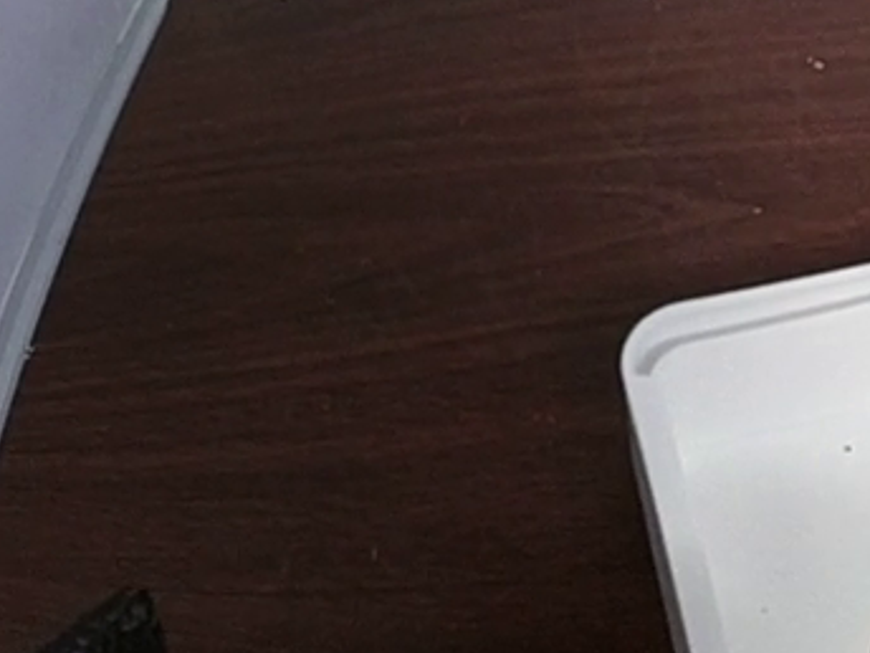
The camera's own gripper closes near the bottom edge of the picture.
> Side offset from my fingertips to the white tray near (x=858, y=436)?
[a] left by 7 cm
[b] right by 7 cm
b
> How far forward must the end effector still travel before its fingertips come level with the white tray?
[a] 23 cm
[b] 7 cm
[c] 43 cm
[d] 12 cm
b
